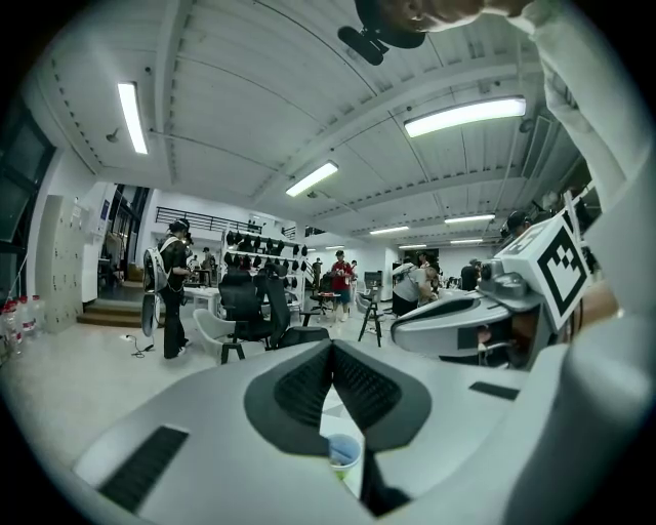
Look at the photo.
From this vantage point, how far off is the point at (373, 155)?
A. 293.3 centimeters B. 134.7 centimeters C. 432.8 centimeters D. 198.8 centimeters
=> D.
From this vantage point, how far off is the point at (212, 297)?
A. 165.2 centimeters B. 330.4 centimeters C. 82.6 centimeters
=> A.
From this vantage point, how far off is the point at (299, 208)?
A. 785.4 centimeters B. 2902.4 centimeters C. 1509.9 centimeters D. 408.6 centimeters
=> D.
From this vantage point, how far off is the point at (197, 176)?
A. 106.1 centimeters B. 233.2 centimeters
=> B.
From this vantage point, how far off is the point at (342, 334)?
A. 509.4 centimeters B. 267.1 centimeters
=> B.
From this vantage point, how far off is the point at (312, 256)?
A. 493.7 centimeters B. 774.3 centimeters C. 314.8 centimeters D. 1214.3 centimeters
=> A.
